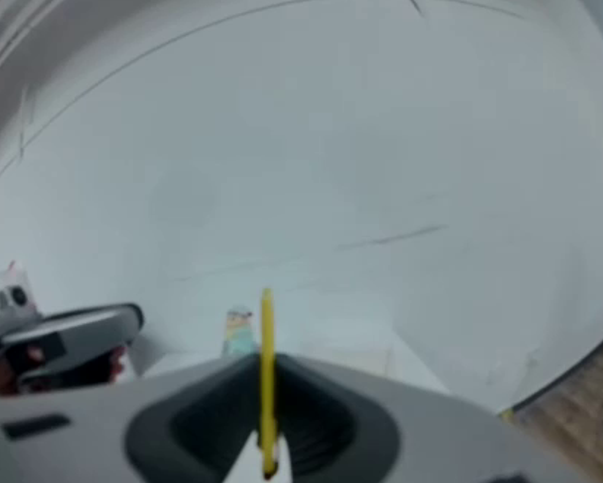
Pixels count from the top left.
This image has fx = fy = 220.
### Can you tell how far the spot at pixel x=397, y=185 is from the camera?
Estimated at 0.724 m.

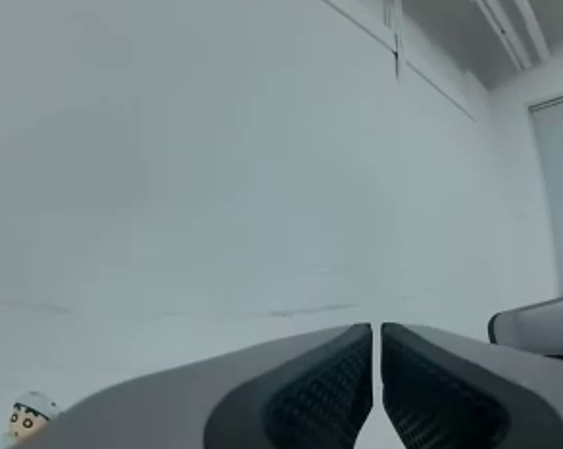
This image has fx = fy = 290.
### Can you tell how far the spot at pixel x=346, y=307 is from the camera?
Estimated at 0.804 m.

